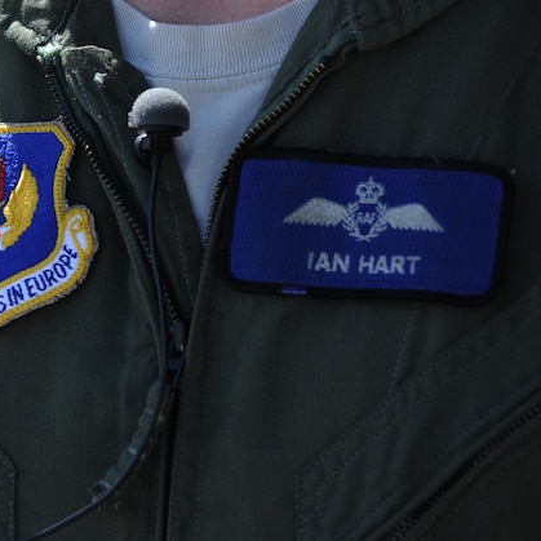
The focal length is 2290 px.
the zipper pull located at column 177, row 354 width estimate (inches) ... 0.3
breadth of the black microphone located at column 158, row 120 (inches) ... 0.8
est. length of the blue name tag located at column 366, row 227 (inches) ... 3.9
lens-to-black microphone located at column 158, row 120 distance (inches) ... 32.4
